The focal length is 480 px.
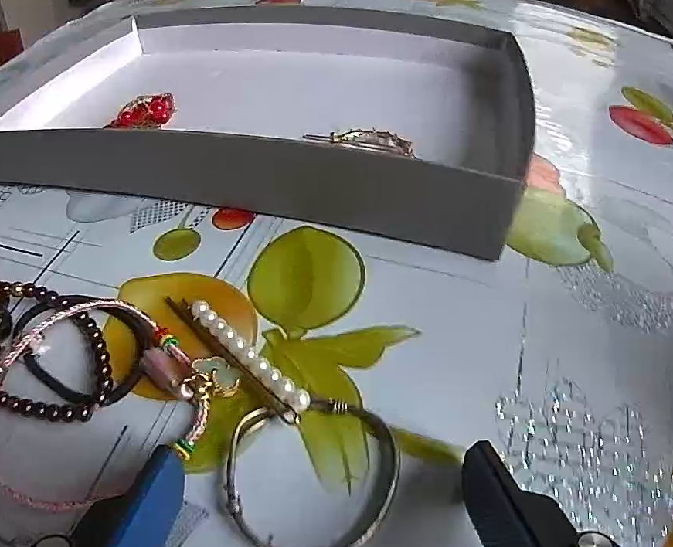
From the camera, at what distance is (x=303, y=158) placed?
16.7cm

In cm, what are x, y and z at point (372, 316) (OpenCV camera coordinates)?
(1.2, 1.4, 15.7)

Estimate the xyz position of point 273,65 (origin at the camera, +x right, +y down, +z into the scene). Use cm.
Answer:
(-4.2, -14.7, 30.9)

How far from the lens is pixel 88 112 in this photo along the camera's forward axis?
0.911 ft

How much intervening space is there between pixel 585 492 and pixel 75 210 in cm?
23.8

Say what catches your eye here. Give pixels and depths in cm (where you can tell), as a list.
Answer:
- grey tray (248, 183): 18.3 cm
- pearl hair clip (248, 353): 13.9 cm
- metal bangle (314, 484)
- gold chain (364, 140)

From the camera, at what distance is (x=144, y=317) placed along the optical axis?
15.3cm

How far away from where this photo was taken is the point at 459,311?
0.520 ft

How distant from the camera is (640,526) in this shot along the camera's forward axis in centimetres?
10.3

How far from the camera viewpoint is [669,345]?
0.147 metres

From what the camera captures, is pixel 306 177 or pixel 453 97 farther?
pixel 453 97

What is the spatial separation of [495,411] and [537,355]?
0.028m

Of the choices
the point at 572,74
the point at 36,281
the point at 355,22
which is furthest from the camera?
the point at 572,74

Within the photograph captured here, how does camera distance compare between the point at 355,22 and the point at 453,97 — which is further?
the point at 355,22

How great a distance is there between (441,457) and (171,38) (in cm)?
36.6

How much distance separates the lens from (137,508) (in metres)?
0.081

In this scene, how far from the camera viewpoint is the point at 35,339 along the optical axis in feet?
0.482

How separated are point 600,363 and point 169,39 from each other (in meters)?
0.373
